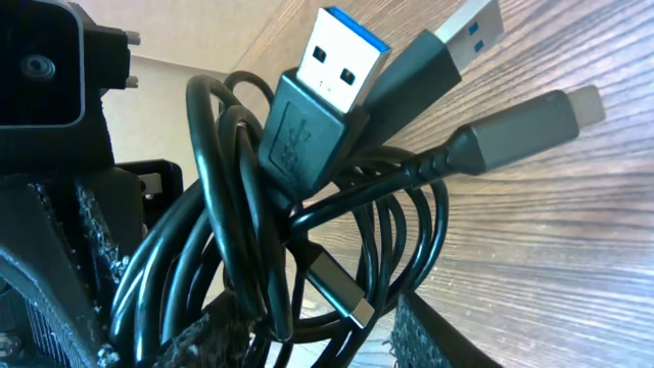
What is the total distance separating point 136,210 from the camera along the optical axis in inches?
4.37

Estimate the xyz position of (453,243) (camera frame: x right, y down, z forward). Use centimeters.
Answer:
(12.0, 5.7, 30.8)

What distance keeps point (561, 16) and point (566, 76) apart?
4.2 cm

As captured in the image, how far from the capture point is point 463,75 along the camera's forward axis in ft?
0.973

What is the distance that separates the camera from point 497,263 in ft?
0.894

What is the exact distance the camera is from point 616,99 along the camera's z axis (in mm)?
205

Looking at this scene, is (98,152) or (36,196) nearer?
(36,196)

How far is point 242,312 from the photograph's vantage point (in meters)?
0.086

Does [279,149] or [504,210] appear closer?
[279,149]

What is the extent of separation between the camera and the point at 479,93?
0.284 metres

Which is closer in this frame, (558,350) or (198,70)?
(558,350)

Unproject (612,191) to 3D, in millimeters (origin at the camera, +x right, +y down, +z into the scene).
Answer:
(183, 6, 208)

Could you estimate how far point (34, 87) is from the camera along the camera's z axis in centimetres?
10.7

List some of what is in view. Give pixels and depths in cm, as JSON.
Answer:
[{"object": "small silver plug", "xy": [342, 291], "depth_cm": 11.0}, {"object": "blue-tipped USB plug", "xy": [332, 61], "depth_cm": 7.4}]

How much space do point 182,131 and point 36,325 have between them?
2.855ft

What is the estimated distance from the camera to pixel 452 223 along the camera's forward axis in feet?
1.013

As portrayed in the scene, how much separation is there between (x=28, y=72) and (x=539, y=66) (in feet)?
0.960

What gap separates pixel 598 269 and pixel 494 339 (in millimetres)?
103
